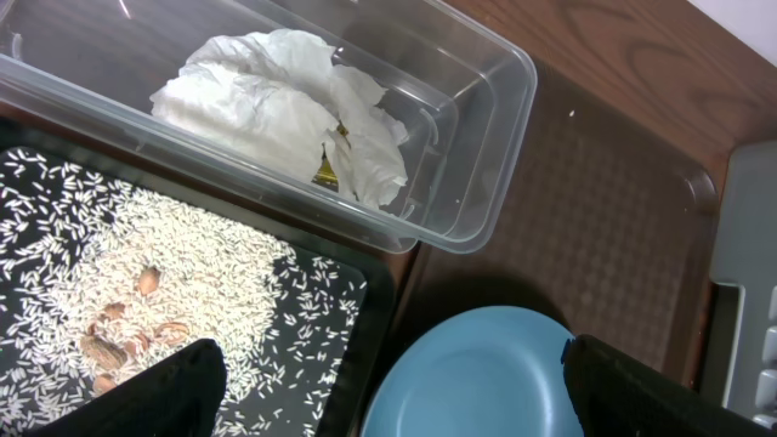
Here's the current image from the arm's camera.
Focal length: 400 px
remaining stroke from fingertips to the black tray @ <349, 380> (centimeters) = 13.7
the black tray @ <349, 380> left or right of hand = left
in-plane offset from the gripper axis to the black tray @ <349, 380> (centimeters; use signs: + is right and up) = (-3.1, -16.2)
